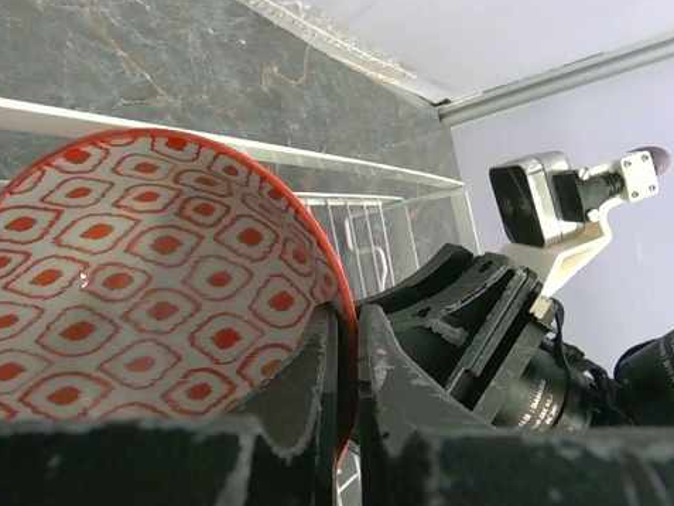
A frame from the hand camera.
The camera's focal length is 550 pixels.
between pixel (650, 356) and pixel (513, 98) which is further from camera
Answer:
pixel (513, 98)
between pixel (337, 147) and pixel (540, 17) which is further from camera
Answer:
pixel (540, 17)
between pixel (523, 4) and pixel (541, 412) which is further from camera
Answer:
pixel (523, 4)
